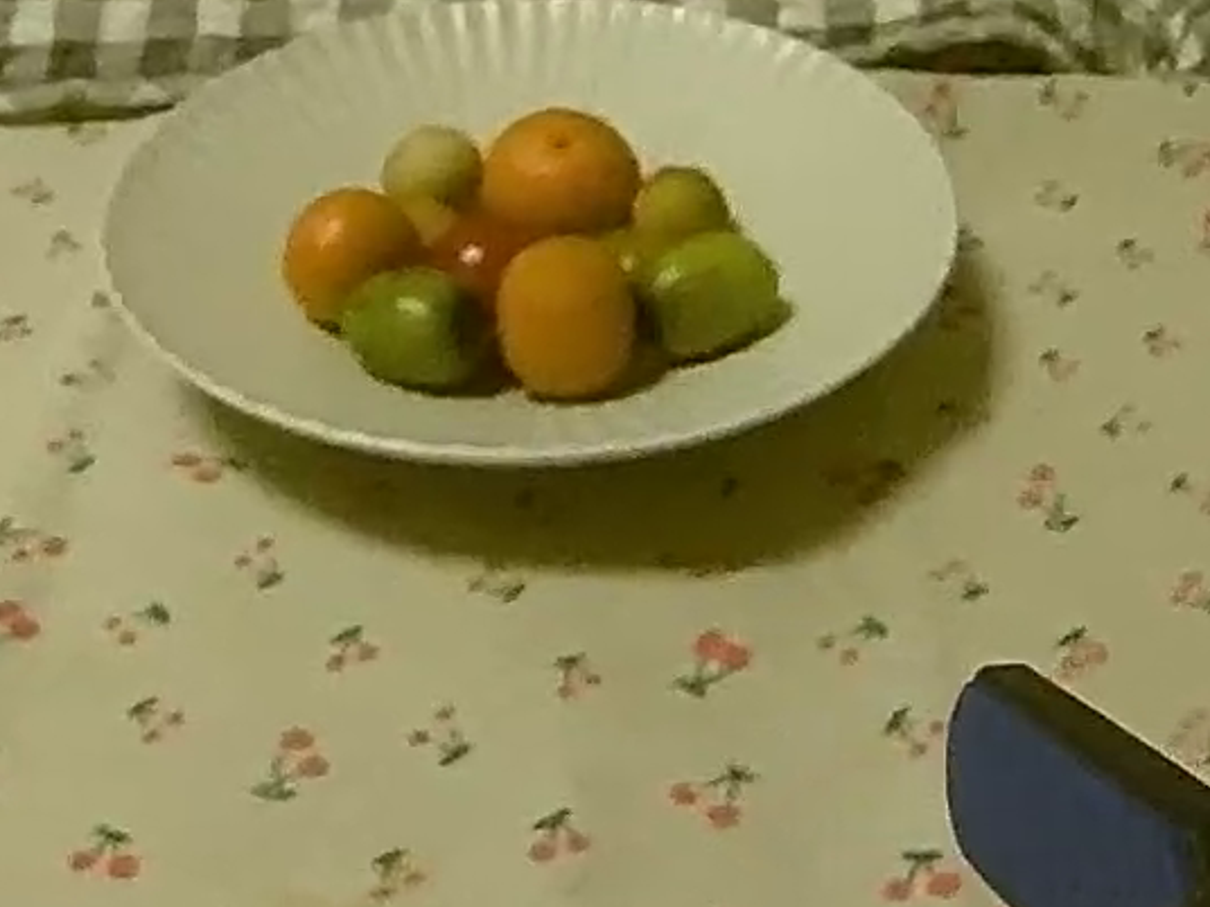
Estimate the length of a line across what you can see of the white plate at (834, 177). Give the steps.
True size: about 21.0 cm
Opposite edges: (107, 231), (956, 231)
Size in pixels = 956 - 107 = 849 px
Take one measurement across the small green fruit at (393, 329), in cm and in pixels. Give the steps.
True size: about 3.4 cm
Opposite edges: (339, 329), (479, 329)
Size in pixels = 479 - 339 = 140 px
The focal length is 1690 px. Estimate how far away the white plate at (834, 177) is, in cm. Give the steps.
Distance = focal length * true size / size in pixels = 1690 * 21.0 / 849 = 41.8 cm
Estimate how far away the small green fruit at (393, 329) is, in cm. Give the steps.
Distance = focal length * true size / size in pixels = 1690 * 3.4 / 140 = 41.0 cm
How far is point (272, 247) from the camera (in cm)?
44.0
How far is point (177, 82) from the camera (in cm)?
52.3
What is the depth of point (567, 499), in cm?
37.9
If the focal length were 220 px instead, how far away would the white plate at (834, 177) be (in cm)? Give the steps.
Distance = focal length * true size / size in pixels = 220 * 21.0 / 849 = 5.4 cm
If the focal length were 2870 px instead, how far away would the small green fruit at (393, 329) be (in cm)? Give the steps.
Distance = focal length * true size / size in pixels = 2870 * 3.4 / 140 = 69.7 cm
